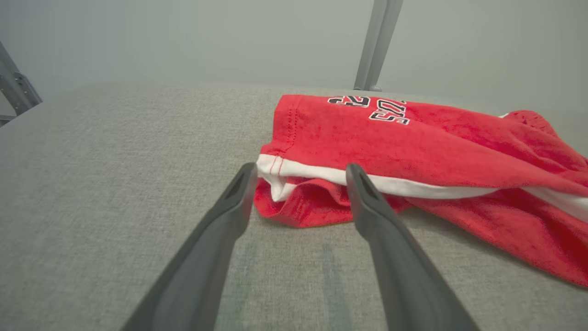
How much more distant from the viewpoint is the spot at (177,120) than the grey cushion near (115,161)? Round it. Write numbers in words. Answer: Five centimetres.
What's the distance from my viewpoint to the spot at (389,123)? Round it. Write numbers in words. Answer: Fifteen centimetres.
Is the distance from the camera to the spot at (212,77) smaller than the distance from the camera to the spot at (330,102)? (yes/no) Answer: No.
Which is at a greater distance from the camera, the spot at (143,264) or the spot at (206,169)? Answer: The spot at (206,169).
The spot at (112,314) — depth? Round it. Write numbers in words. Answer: Eleven centimetres.
